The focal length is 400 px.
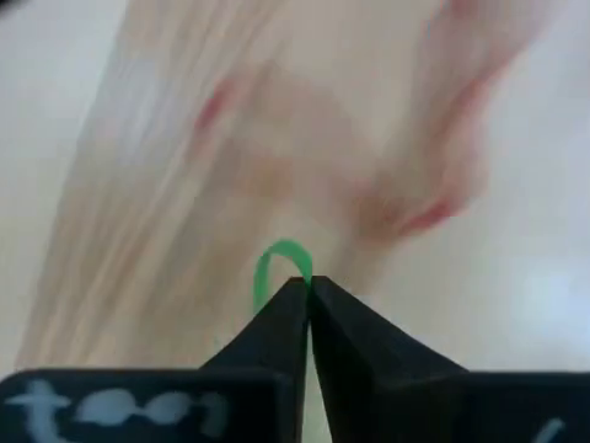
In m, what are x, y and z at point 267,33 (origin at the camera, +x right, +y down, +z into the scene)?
(-0.008, -0.054, 0.115)

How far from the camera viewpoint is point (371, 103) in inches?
4.75

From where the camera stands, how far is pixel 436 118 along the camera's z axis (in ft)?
0.40

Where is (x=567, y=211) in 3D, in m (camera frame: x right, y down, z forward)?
(0.087, -0.003, 0.131)

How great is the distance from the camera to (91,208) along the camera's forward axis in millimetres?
116

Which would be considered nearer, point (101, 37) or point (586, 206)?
point (101, 37)

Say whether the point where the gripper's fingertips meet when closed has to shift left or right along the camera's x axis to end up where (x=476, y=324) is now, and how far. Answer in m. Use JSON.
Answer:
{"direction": "right", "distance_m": 0.054}

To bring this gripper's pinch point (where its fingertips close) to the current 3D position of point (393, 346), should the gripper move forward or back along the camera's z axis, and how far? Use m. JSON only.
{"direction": "back", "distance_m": 0.042}

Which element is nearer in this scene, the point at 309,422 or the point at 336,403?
the point at 336,403

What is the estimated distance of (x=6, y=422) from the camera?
0.113 ft

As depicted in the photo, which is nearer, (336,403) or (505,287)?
(336,403)

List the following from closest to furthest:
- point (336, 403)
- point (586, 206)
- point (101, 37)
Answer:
1. point (336, 403)
2. point (101, 37)
3. point (586, 206)

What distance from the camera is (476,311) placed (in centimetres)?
13.2

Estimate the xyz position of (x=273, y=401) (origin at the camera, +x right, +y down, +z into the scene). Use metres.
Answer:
(-0.002, 0.016, 0.035)

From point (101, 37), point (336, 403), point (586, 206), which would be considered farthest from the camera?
point (586, 206)

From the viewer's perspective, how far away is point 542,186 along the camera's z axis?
0.13 meters

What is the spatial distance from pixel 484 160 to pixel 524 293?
0.05 metres

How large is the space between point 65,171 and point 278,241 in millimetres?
66

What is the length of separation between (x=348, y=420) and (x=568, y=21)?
5.16 inches

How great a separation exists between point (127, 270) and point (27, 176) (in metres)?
0.04

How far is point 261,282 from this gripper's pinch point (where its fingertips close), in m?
0.02

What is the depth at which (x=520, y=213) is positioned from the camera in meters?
0.13

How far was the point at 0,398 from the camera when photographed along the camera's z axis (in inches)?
1.34

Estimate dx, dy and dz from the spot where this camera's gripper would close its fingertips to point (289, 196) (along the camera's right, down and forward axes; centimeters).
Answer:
(-0.6, -2.8, 1.2)

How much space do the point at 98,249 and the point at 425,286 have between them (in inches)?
4.03

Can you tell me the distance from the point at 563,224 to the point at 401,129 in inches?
2.43

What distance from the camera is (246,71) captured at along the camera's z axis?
116 millimetres
